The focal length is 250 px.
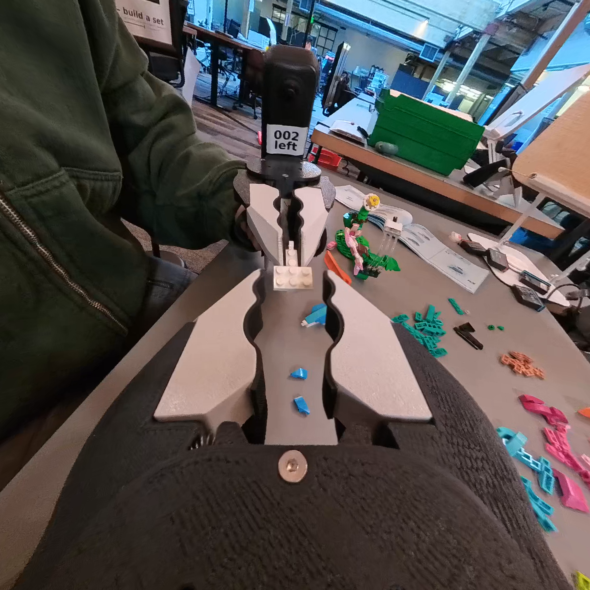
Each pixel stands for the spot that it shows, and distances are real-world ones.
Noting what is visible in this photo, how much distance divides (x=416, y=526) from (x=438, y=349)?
30.4 cm

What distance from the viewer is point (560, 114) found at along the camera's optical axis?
1.694ft

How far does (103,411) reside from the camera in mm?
171

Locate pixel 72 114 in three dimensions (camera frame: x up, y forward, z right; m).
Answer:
(0.153, 0.210, -0.189)

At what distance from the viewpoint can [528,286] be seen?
51.6 centimetres

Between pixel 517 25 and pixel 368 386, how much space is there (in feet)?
26.538

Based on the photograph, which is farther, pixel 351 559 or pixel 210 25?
pixel 210 25

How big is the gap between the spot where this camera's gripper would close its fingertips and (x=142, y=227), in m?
0.384

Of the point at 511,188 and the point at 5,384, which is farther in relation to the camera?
the point at 511,188

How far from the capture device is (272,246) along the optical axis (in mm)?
165

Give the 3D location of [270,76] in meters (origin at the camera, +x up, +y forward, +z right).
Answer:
(0.171, 0.194, -0.019)

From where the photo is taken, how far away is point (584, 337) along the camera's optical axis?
48.9 centimetres

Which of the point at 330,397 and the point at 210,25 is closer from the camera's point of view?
the point at 330,397

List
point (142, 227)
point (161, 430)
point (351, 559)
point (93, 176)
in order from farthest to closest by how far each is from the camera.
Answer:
point (142, 227) → point (93, 176) → point (161, 430) → point (351, 559)

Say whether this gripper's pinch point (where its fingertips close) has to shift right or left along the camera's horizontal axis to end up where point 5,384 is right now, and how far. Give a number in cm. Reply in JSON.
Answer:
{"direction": "left", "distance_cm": 22.0}

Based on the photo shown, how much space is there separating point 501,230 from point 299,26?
650.6 centimetres

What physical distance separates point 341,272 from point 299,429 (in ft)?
0.696

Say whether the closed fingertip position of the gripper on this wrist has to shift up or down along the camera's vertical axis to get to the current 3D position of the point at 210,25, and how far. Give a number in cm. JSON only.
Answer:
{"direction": "up", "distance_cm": 440.4}

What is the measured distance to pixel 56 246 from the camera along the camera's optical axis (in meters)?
0.202

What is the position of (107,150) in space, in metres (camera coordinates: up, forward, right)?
(0.145, 0.248, -0.188)

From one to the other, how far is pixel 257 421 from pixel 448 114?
2.765ft

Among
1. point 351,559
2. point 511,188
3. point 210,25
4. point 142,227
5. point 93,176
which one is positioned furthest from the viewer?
point 210,25

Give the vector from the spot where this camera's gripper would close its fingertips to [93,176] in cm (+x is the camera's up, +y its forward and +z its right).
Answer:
(9.8, 8.0, -18.9)

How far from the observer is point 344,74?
10.083 feet

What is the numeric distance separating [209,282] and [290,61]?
0.692 ft

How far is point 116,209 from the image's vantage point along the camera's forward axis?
15.82 inches

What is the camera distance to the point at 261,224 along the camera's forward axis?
17.6 centimetres
